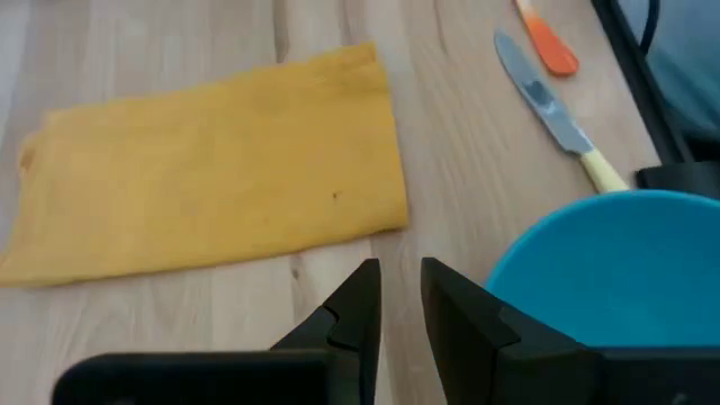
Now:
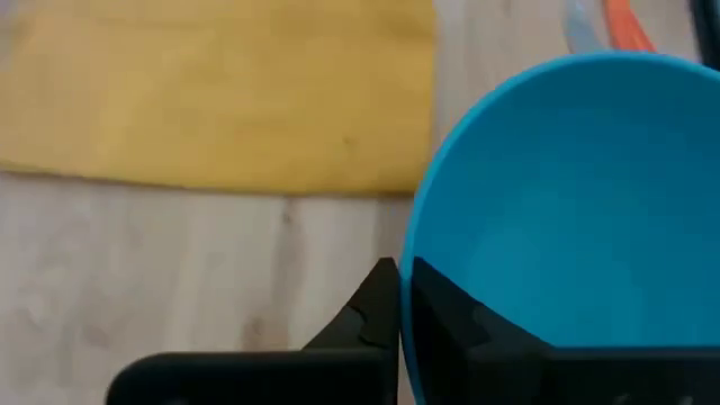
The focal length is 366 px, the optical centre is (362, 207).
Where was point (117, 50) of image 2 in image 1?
[119, 157]
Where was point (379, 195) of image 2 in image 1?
[370, 236]
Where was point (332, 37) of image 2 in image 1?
[301, 108]
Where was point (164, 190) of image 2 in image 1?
[183, 271]
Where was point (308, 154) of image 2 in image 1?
[302, 213]
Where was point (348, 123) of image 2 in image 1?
[330, 179]
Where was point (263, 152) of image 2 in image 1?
[263, 219]
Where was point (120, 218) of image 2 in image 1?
[150, 304]
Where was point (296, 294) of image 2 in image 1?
hidden
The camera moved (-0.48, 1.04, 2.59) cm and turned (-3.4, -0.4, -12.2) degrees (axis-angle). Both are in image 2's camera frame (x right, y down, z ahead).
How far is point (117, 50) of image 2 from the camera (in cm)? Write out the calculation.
In image 1: (119, 157)
Lens distortion: small
Corrected for the turn = (119, 157) rotated by (3.4, 0.4, 12.2) degrees = (138, 84)
Parallax in y = 84 − 50 = 34 px
Pixels from centre = 84 − 207 = -123 px
Depth = (focal length × move down − pixels from centre × move ahead) / parallax = (366 × 1.04 − (-123) × 2.59) / 34 = (380.64 − (-318.57)) / 34 = 699.21 / 34 = 20.6 cm
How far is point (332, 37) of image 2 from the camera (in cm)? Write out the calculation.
In image 1: (301, 108)
Lens distortion: small
Corrected for the turn = (301, 108) rotated by (3.4, 0.4, 12.2) degrees = (327, 74)
Parallax in y = 74 − 37 = 37 px
Pixels from centre = 74 − 207 = -133 px
Depth = (focal length × move down − pixels from centre × move ahead) / parallax = (366 × 1.04 − (-133) × 2.59) / 37 = (380.64 − (-344.47)) / 37 = 725.11 / 37 = 19.6 cm
